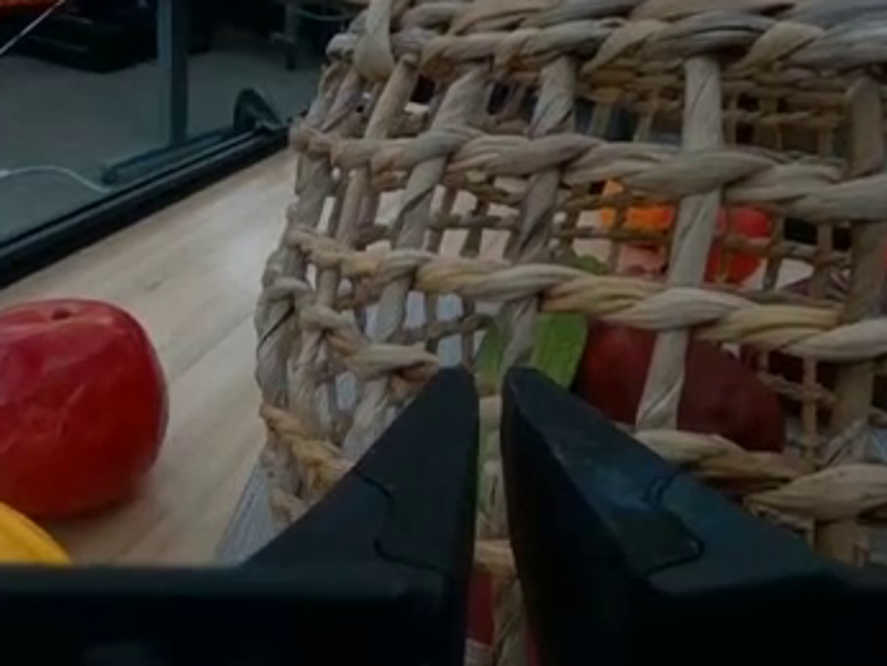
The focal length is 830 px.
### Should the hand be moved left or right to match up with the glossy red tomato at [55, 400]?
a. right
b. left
b

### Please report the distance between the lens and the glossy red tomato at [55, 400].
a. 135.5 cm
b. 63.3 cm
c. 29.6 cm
c

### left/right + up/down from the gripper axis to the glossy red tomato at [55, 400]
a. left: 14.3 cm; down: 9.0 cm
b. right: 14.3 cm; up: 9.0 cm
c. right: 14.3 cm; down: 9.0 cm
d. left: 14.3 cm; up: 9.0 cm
a

